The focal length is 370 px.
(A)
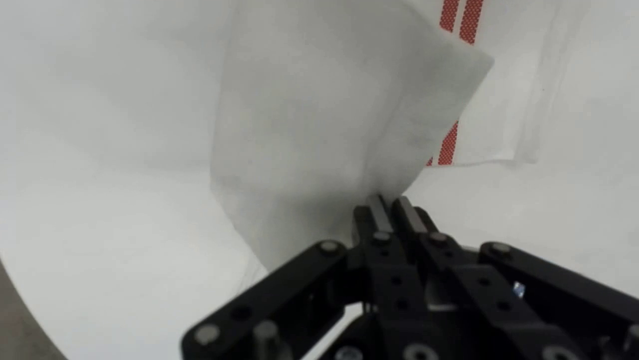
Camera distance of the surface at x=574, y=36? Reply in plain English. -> Around 9.9 inches.
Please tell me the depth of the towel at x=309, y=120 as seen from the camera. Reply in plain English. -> The towel at x=309, y=120 sits about 8.0 inches away.
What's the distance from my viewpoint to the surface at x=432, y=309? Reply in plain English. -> The depth is 3.9 inches.
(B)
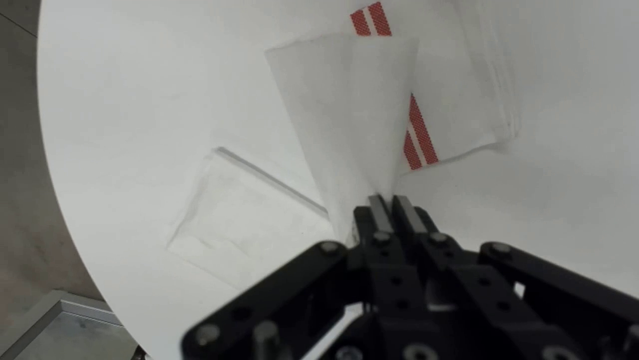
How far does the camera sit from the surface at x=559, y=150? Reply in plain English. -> Roughly 12.7 inches.
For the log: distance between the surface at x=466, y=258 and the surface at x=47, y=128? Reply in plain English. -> Close to 16.9 inches.
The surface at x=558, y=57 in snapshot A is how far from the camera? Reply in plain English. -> About 10.2 inches from the camera.
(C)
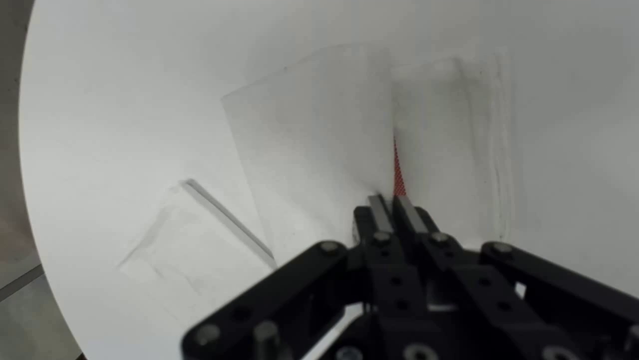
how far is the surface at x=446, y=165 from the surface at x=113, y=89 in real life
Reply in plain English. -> ~11.3 inches
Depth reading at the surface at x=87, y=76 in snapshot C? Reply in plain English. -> I'd say 12.7 inches.
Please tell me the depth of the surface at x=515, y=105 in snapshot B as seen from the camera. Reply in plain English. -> I'd say 12.2 inches.
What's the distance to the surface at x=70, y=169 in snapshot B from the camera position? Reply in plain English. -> Roughly 15.7 inches.
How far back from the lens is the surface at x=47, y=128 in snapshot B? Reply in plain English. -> About 15.0 inches.
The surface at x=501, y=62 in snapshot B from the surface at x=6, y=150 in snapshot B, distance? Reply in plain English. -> roughly 66.5 inches
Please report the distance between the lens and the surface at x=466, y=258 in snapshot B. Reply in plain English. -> That's 4.6 inches.
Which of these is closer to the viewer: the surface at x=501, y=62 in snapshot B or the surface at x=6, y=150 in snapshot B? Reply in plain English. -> That's the surface at x=501, y=62 in snapshot B.
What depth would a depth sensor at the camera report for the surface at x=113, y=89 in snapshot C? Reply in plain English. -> Close to 12.6 inches.
